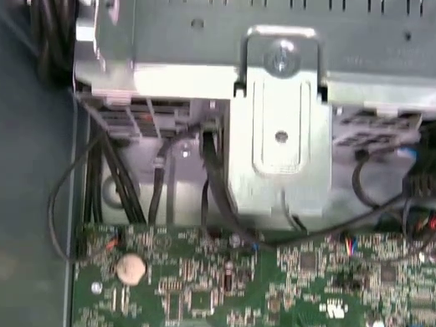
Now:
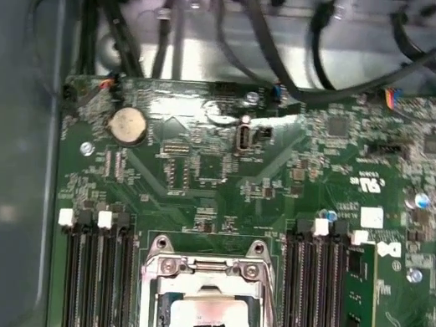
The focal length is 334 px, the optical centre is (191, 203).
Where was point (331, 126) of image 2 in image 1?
[303, 262]
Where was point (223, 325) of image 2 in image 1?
out of view
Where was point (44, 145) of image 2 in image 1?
[61, 293]
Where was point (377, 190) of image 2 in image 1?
[342, 315]
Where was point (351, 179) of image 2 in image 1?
[320, 306]
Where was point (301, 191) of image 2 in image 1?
[278, 319]
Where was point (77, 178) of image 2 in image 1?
[89, 312]
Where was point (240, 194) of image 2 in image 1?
[226, 323]
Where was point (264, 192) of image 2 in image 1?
[246, 321]
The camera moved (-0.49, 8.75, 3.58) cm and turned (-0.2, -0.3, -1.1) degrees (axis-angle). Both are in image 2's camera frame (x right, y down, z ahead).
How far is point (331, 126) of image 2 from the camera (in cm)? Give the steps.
Match in image 1: (303, 262)
Lens distortion: small
With the camera's turn undone = (303, 262) rotated by (0.2, 0.3, 1.1) degrees = (304, 263)
Shift in y = 263 - 126 = 137 px
Pixels from centre = 263 - 203 = 60 px
Depth = (focal length · move down - pixels from centre · move ahead) / shift = (334 · 8.75 - 60 · 3.58) / 137 = (2922.5 - 214.8) / 137 = 2707.7 / 137 = 19.8 cm
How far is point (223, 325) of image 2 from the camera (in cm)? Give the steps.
Match in image 1: out of view, so can't triangulate
Depth ≈ 15.4 cm
